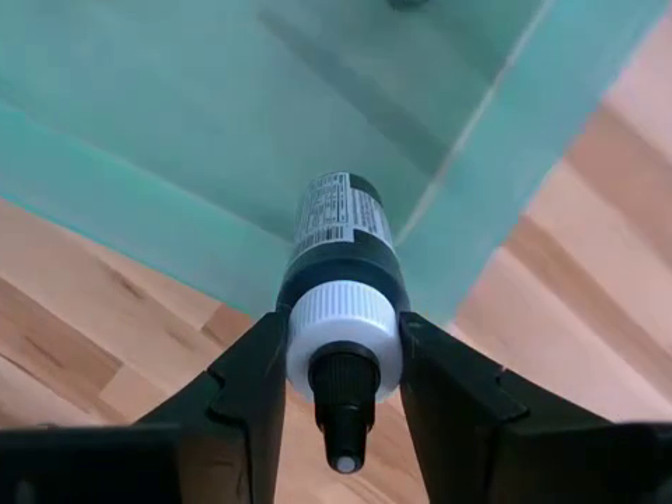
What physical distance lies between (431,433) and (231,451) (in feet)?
0.138

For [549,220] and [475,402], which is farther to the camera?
[549,220]

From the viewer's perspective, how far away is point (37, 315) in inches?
8.95

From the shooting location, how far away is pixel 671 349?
9.47 inches

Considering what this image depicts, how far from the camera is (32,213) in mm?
209

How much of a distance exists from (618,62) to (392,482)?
239mm

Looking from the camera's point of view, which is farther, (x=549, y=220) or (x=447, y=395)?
(x=549, y=220)

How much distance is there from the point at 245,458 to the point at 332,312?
1.59 inches

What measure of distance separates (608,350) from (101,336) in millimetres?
263

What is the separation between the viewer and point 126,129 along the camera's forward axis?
198 mm

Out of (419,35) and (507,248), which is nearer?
(419,35)

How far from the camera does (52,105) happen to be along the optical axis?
193mm

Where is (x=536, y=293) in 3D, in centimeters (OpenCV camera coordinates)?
(9.7, 2.0, 22.9)

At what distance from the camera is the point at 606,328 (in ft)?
0.774

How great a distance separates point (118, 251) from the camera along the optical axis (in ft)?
0.712

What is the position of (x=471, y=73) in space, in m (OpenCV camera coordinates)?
(0.056, -0.075, 0.195)

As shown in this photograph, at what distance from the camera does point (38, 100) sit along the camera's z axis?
0.192 metres

